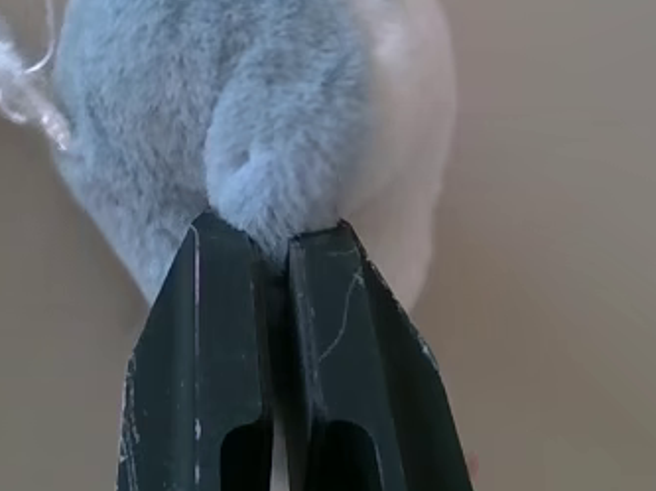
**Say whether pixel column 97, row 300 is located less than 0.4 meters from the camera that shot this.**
yes

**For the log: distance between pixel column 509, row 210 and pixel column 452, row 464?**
0.133 meters

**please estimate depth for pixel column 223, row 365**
0.087 meters

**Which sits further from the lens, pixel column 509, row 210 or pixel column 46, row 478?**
pixel column 509, row 210

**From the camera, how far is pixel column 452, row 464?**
0.082 meters

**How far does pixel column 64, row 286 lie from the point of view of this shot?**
0.179 meters

